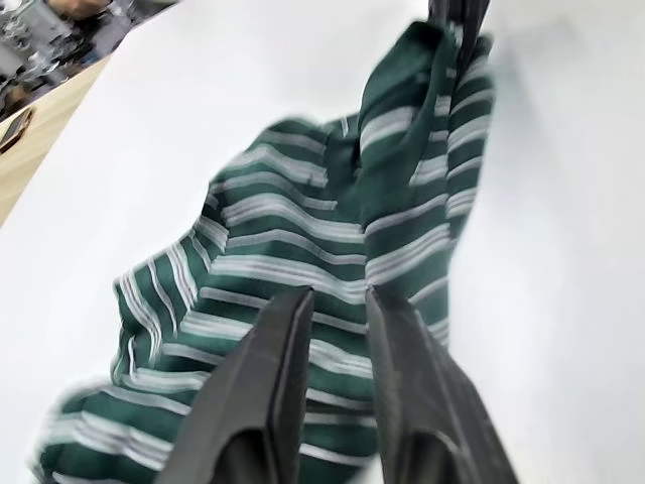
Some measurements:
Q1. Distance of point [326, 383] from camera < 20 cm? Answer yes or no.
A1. Yes

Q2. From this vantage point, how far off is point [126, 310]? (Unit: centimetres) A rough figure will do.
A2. 21

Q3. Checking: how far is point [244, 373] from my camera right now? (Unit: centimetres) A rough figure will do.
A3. 6

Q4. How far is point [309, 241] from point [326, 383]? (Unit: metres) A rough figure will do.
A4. 0.08

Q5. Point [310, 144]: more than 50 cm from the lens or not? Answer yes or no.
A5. No

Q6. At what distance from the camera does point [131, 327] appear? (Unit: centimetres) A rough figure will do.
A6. 21

